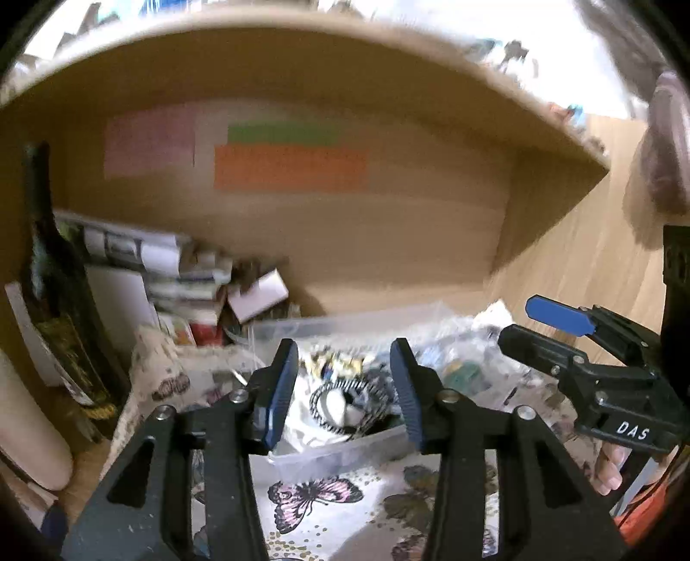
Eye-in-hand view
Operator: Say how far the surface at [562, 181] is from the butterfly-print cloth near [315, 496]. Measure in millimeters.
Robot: It's about 552 mm.
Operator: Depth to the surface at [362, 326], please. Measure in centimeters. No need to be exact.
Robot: Maybe 34 cm.
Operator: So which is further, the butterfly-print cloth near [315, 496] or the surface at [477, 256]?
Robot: It would be the surface at [477, 256].
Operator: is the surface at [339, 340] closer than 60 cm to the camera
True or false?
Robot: true
